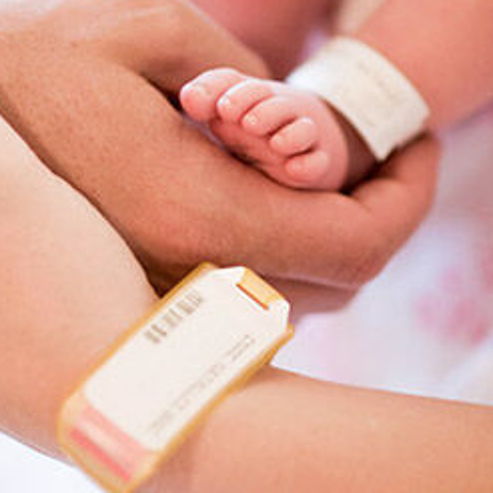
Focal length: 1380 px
Q: Find the distance between the yellow hospital bracelet seen at 171,375 and the camera.
A: 12.6 inches
Q: what depth is the spot at pixel 441,313 at
A: 17.4 inches
Q: Calculate the distance from the yellow hospital bracelet seen at 171,375 to the spot at pixel 441,313.
A: 5.9 inches
Q: Tell me how far into the scene the spot at pixel 179,333 sits, measured from the camera.
A: 12.8 inches
Q: Using depth, how far is the spot at pixel 179,333 from the spot at pixel 399,409?
A: 2.4 inches
Q: Is the spot at pixel 133,359 out past 8.4 inches from the camera?
A: Yep
Q: how far away is the spot at pixel 399,409 from the camera in this shot
A: 13.5 inches
